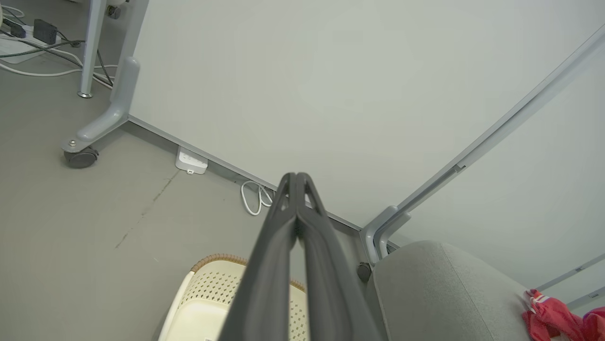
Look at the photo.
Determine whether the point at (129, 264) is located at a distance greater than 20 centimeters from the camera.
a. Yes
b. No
a.
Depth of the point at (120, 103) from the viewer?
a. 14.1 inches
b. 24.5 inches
b.
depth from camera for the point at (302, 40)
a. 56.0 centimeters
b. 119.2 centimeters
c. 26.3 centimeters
a.
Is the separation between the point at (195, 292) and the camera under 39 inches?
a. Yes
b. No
a.
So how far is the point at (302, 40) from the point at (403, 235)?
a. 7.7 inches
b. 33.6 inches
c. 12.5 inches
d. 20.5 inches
b.
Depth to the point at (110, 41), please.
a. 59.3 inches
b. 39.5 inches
b.
